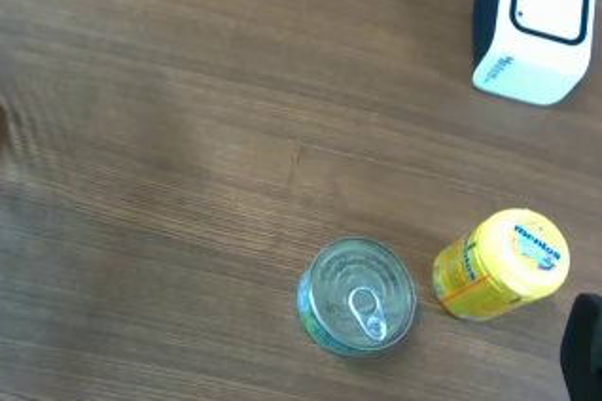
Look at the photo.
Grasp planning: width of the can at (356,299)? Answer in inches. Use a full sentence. A gripper closing on the can at (356,299) needs an opening of about 3.1 inches.
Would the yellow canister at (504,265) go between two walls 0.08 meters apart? Yep
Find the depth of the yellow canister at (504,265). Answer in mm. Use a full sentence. Relative to the camera, the yellow canister at (504,265) sits at a depth of 377 millimeters.
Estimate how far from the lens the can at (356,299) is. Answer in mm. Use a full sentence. In this image, the depth of the can at (356,299) is roughly 406 millimeters.
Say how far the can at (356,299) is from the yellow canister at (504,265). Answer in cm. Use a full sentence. A string stretched from the can at (356,299) to the yellow canister at (504,265) would measure 9.6 centimeters.
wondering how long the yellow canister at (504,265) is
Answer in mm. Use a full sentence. Taking its longest dimension, the yellow canister at (504,265) measures about 96 millimeters.
